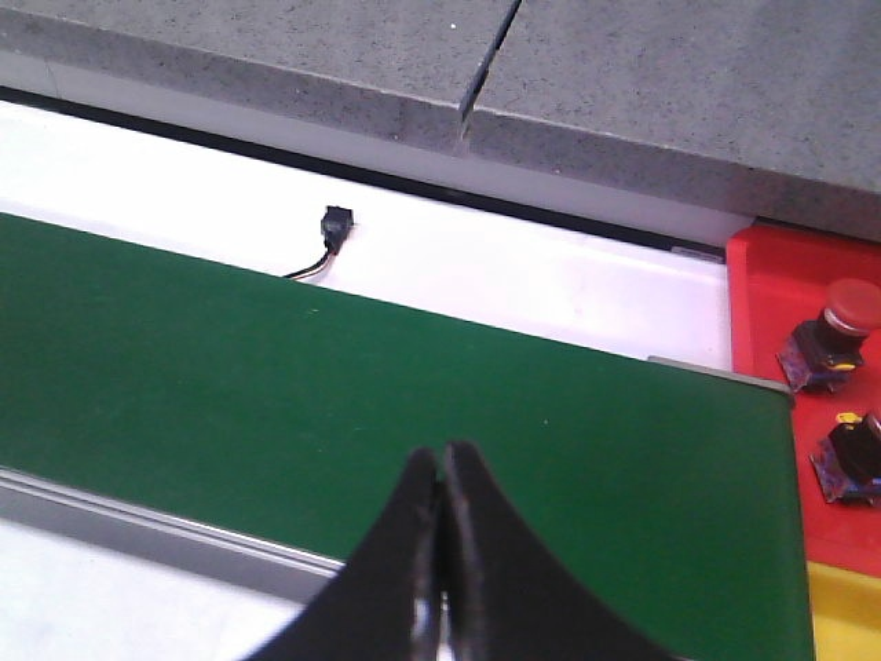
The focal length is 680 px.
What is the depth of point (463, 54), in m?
0.517
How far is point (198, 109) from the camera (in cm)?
55.6
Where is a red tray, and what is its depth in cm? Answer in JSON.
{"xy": [764, 276], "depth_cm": 50.9}
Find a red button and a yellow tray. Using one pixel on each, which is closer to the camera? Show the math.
Red button: at (847, 310), depth ≈ 39.9 cm
Yellow tray: at (843, 621), depth ≈ 35.3 cm
Compare the depths: 35.3 < 39.9
Answer: yellow tray
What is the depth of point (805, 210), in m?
0.464
